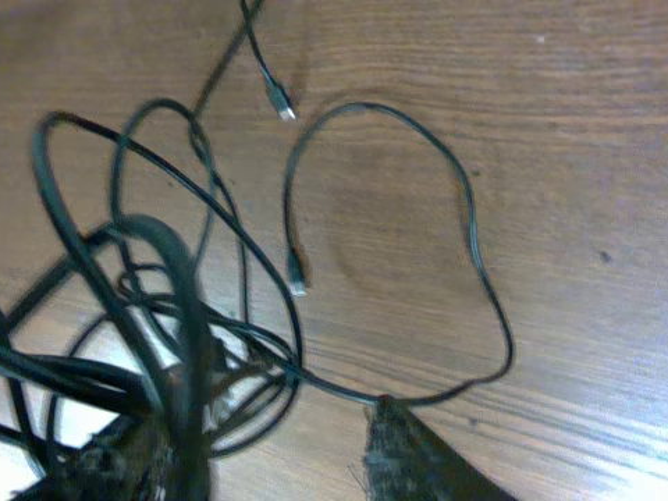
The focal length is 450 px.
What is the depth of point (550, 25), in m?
0.214
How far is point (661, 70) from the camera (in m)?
0.198
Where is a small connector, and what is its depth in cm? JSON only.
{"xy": [279, 96], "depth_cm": 28.3}
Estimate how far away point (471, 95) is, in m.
0.235
